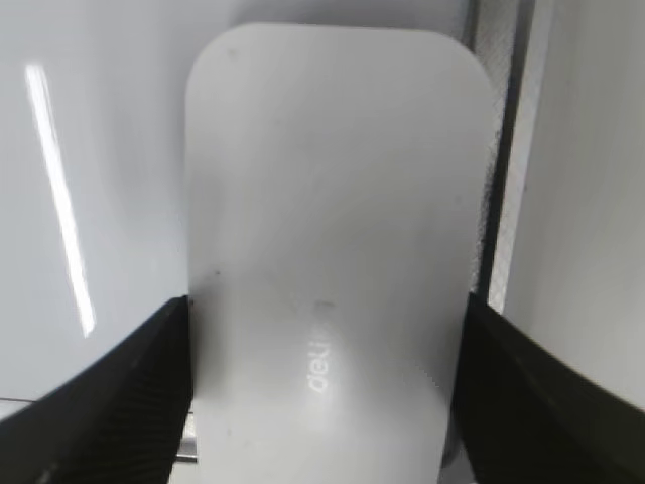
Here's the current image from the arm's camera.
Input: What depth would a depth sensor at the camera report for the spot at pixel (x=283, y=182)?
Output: 4.1 inches
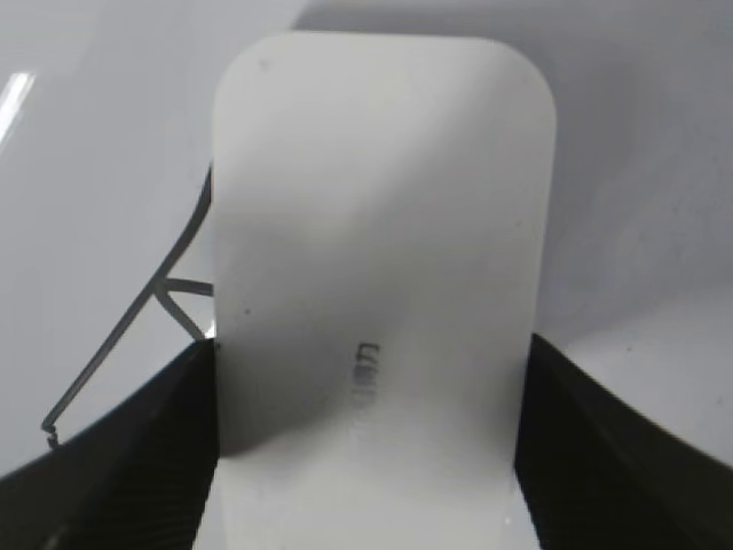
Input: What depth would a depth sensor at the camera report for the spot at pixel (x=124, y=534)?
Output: 2.8 inches
